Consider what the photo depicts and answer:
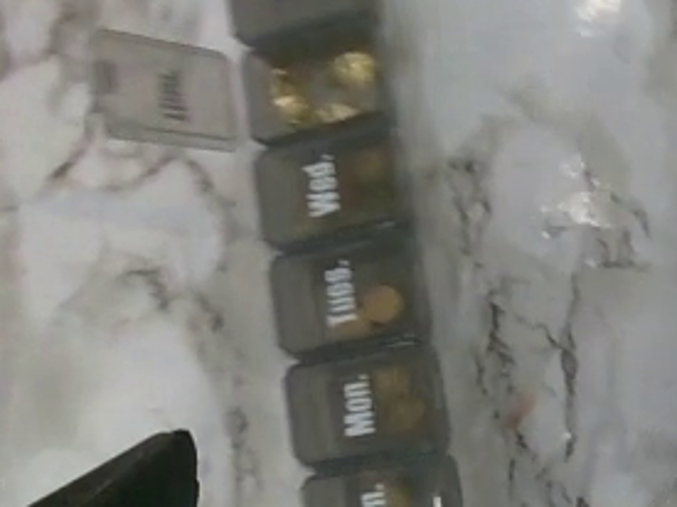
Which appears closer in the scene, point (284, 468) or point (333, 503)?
point (333, 503)

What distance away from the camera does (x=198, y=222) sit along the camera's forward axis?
0.293 metres

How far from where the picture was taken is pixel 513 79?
0.262 m

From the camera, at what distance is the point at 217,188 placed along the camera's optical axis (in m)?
0.293

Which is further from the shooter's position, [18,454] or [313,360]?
[18,454]

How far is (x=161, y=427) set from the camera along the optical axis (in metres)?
0.288

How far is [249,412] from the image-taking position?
0.910ft

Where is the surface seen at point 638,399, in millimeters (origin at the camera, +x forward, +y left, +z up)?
(235, -76, -37)

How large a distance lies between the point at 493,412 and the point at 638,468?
41mm

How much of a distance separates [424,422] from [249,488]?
66mm

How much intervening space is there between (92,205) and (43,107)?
0.124 ft

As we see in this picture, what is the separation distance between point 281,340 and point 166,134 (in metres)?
0.059

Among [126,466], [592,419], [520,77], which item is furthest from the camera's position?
[520,77]

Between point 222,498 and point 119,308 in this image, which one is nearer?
point 222,498

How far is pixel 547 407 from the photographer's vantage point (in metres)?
0.244

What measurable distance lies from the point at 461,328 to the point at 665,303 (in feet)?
0.178

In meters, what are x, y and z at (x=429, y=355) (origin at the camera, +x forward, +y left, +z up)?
(0.240, -0.023, -0.026)

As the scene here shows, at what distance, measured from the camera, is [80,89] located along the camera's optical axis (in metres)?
0.318

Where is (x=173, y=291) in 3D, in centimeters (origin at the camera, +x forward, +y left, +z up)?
(29.3, 4.7, -1.2)

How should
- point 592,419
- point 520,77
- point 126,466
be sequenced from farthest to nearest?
point 520,77
point 592,419
point 126,466

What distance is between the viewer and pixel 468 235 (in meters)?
0.260

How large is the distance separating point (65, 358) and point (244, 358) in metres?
0.060

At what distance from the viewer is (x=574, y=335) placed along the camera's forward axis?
24.4cm
